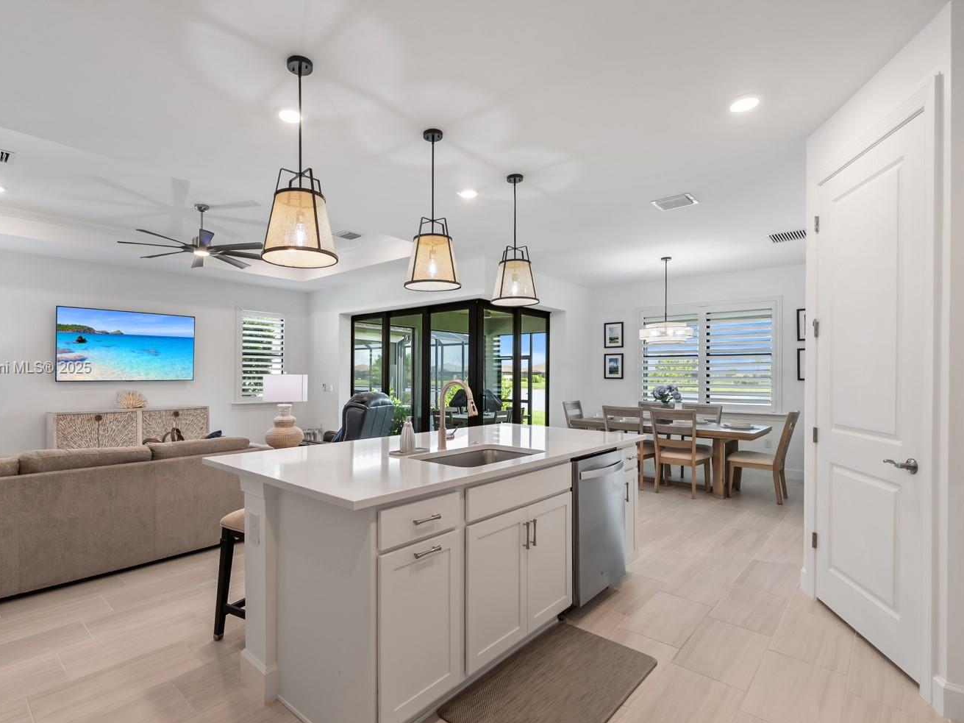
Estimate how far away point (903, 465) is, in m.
2.105
